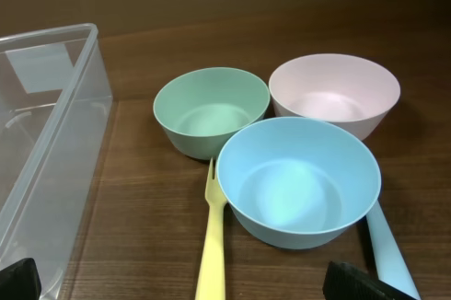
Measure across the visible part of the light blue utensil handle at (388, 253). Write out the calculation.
Real size ≈ 2.0 cm
Edges: (375, 260), (400, 249)
Apparent size = sqrt((400 - 375)^2 + (260 - 249)^2) = 27 px
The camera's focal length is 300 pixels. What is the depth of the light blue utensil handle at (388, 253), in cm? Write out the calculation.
Depth = focal length * real size / apparent size = 300 * 2.0 / 27 = 22.2 cm
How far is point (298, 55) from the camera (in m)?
0.426
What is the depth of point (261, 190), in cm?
27.4
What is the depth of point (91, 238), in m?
0.265
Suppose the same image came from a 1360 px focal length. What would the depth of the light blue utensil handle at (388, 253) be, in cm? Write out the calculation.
Depth = focal length * real size / apparent size = 1360 * 2.0 / 27 = 100.7 cm
